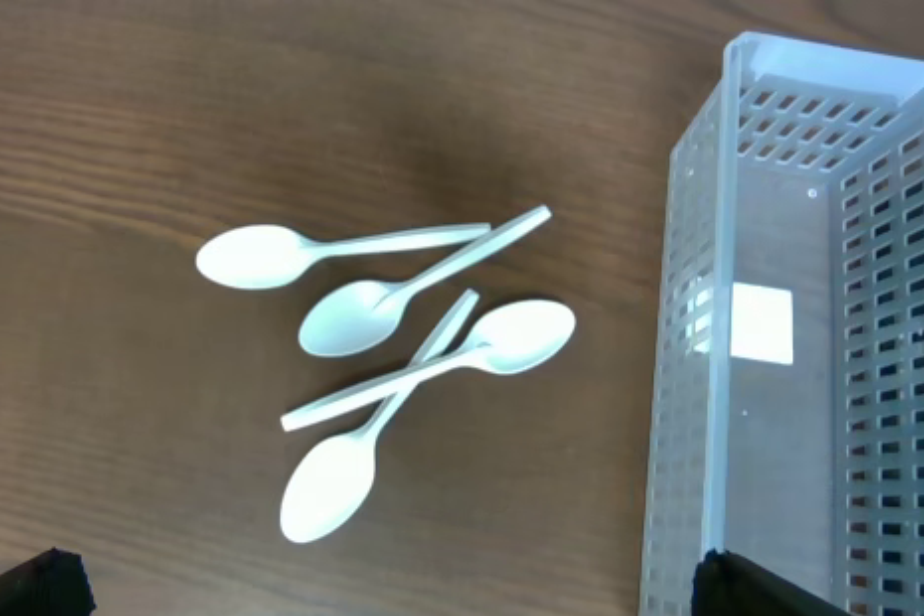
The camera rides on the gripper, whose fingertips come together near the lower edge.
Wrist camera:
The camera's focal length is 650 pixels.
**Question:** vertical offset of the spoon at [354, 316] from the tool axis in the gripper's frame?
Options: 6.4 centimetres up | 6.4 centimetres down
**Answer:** 6.4 centimetres down

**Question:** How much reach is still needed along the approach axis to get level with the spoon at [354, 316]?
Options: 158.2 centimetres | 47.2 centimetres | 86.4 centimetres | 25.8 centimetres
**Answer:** 25.8 centimetres

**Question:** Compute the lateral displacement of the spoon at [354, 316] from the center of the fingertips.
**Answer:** 1.5 centimetres to the left

